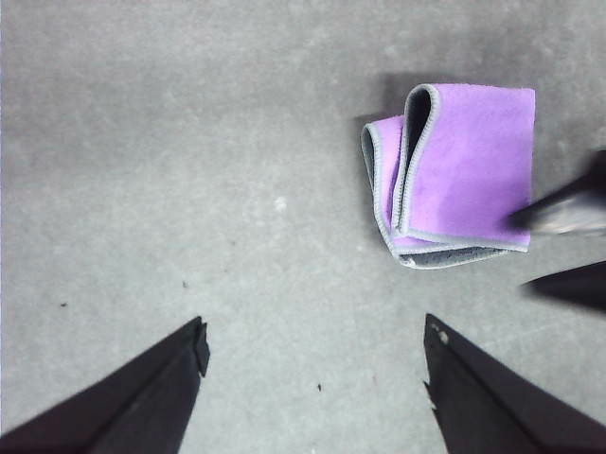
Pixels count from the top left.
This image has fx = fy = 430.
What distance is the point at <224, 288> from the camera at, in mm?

Close to 303 millimetres.

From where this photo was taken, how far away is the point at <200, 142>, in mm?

297 millimetres or so.

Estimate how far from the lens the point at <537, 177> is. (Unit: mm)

About 369 millimetres from the camera.

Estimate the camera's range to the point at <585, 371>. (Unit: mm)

Roughly 390 millimetres from the viewpoint.

